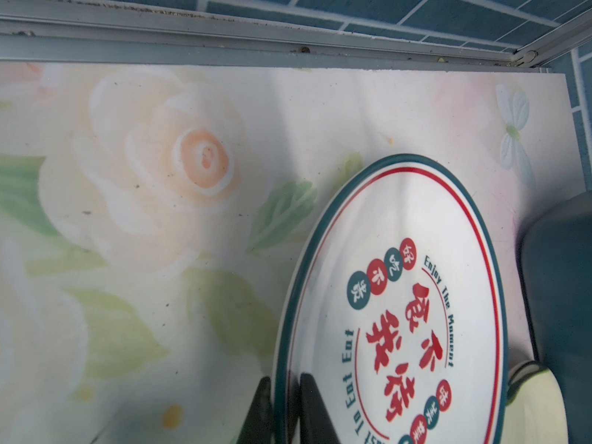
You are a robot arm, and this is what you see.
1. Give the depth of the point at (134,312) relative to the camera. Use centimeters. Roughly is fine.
9
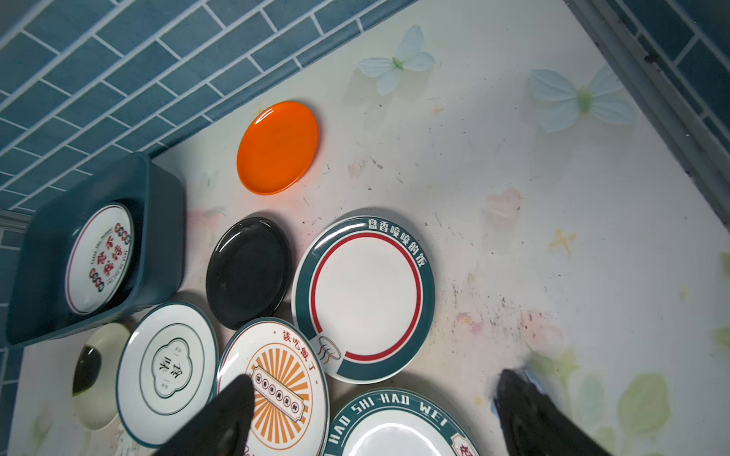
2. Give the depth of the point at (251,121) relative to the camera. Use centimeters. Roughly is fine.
47
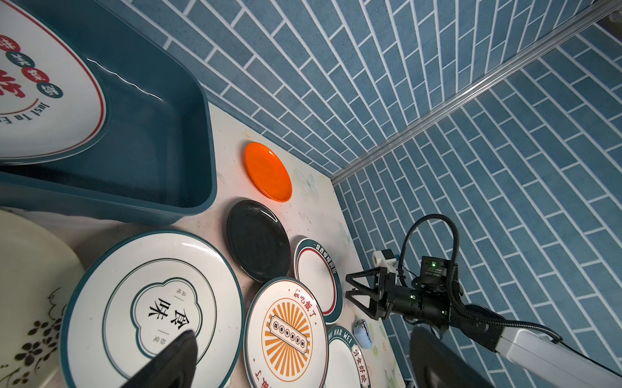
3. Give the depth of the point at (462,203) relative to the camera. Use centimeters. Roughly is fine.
71
